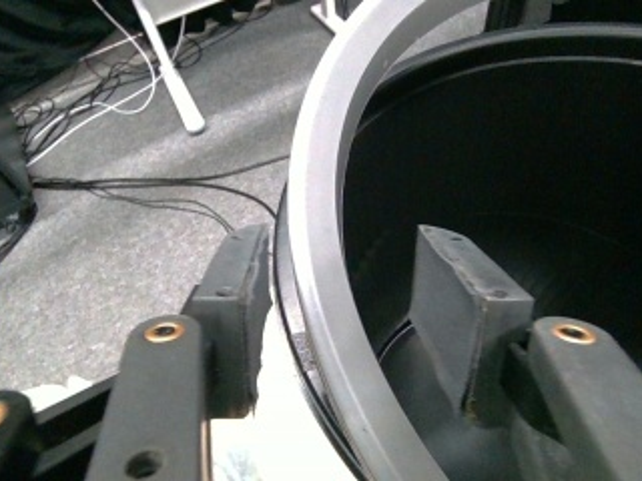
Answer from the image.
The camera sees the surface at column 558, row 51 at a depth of 22.5 cm.
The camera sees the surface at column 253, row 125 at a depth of 158.9 cm.
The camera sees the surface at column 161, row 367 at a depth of 6.3 cm.
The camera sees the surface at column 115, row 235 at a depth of 136.1 cm.
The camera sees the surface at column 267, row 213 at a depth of 134.6 cm.
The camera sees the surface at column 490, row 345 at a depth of 7.5 cm.
